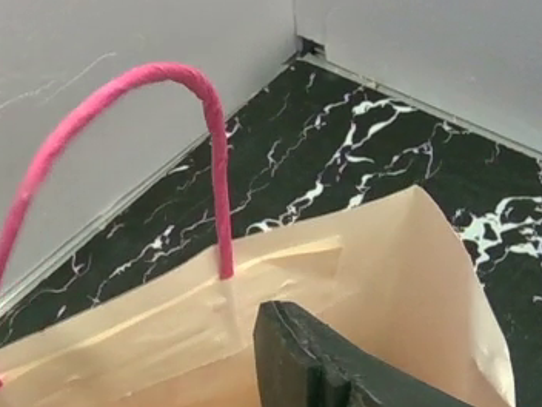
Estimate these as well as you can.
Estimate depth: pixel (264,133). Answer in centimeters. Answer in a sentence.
Pixel (264,133) sits 61.8 centimeters from the camera.
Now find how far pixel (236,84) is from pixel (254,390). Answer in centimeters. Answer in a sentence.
Pixel (254,390) and pixel (236,84) sit about 44.2 centimeters from each other.
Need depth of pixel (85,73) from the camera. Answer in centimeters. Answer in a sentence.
In this image, the depth of pixel (85,73) is roughly 51.5 centimeters.
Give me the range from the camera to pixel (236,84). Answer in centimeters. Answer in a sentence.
The z-distance from the camera to pixel (236,84) is 65.8 centimeters.
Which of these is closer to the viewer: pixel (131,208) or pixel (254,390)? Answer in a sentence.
In the depth comparison of pixel (131,208) and pixel (254,390), the closer one is pixel (254,390).
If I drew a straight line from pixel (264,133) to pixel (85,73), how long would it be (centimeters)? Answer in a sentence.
The Euclidean distance from pixel (264,133) to pixel (85,73) measures 17.7 centimeters.
